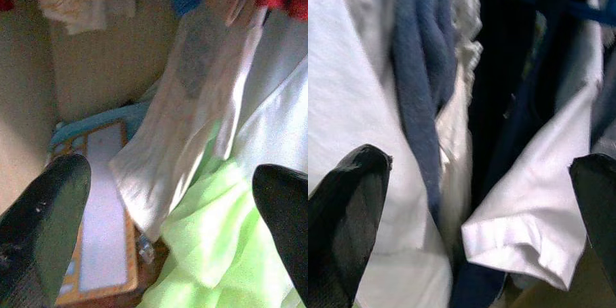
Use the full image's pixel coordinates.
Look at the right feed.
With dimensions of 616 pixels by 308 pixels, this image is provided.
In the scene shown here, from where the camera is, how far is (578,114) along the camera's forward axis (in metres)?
0.21

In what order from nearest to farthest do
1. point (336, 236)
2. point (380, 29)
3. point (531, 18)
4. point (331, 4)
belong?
point (336, 236)
point (331, 4)
point (380, 29)
point (531, 18)

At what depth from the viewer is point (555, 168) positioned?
21.9 cm

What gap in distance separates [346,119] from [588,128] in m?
0.18

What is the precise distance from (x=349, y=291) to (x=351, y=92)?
0.328 feet

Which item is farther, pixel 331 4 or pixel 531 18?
pixel 531 18

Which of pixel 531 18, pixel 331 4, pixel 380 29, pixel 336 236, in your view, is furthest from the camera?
pixel 531 18

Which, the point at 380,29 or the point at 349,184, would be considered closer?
the point at 349,184

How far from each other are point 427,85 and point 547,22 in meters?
0.12

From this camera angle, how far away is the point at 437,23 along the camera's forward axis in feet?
0.58

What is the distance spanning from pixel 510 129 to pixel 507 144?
0.057 feet

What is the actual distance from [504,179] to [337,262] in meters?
0.17

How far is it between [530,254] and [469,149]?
14.8 cm

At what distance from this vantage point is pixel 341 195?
6.7cm

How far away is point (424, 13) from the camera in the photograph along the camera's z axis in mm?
165

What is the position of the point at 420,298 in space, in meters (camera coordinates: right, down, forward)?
(-0.051, 0.180, 0.346)

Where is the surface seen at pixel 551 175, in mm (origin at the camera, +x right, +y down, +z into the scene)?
(71, 18, 220)

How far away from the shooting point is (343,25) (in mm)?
127

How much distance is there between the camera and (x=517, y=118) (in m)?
0.26

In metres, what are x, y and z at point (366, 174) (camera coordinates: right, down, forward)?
(-0.027, 0.006, 0.078)

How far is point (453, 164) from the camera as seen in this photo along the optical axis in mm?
338

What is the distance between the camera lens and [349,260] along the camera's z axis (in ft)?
0.23

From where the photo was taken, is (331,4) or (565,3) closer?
(331,4)
